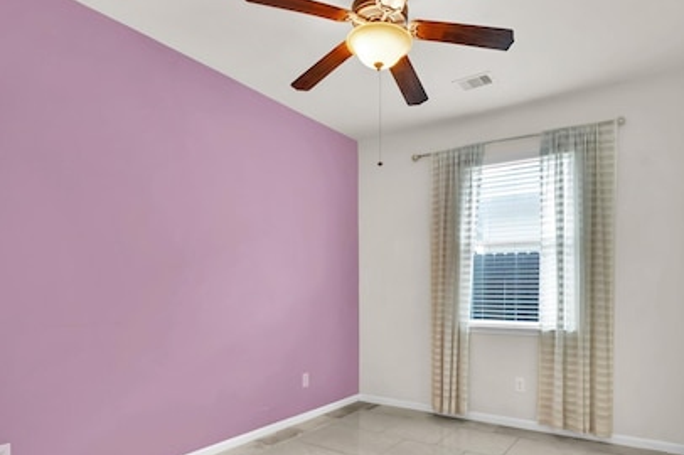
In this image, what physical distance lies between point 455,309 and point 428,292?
14.8 inches

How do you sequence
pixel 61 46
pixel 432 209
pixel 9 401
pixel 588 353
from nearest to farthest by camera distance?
pixel 9 401, pixel 61 46, pixel 588 353, pixel 432 209

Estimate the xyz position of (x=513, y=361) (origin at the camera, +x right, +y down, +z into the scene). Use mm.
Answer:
(1451, 1136, 3531)

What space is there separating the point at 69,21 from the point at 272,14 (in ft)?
3.47

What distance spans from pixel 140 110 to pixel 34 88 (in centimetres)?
55

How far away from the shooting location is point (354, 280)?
4551 millimetres

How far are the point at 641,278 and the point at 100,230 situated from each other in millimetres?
3578

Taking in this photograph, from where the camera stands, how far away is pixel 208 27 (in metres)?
2.87

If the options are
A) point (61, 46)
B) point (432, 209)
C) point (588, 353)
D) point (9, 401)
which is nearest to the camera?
point (9, 401)

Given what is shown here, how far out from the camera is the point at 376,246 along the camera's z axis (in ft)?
14.8

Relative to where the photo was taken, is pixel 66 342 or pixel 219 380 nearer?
pixel 66 342

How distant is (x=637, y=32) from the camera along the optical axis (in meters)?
2.66

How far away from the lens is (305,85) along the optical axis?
2.66 meters

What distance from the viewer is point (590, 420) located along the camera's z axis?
306 cm

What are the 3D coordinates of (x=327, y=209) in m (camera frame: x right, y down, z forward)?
(-0.11, -0.14, 4.30)

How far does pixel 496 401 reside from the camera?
3581mm

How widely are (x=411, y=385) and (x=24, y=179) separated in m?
3.31

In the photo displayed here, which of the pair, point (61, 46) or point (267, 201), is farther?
point (267, 201)

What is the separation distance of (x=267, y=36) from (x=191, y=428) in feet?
8.40

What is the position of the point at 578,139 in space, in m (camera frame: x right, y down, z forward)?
(1.84, -0.67, 3.37)

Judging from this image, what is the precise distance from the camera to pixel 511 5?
2483 mm

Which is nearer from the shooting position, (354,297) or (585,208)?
(585,208)

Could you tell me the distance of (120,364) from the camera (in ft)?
8.72
